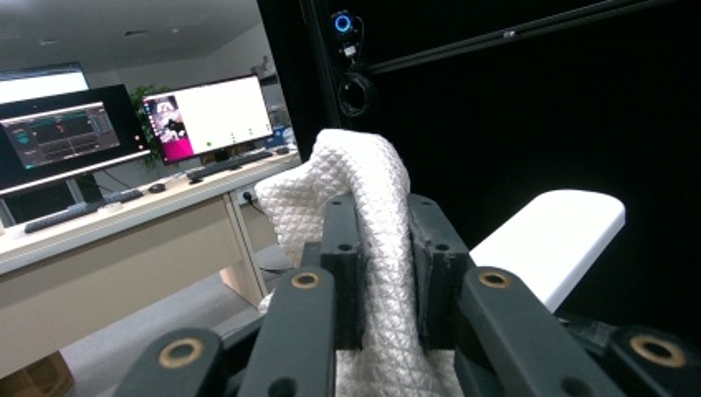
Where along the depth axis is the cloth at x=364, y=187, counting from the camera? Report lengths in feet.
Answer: Estimated at 0.3 feet.
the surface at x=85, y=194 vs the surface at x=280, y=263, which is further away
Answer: I think the surface at x=280, y=263.
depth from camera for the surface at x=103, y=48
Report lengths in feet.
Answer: 17.0 feet or so.
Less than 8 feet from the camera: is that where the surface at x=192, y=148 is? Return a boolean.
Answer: true
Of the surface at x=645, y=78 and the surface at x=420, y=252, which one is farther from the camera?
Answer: I'd go with the surface at x=645, y=78.
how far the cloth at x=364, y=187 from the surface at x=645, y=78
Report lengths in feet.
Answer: Around 3.4 feet, point to point.
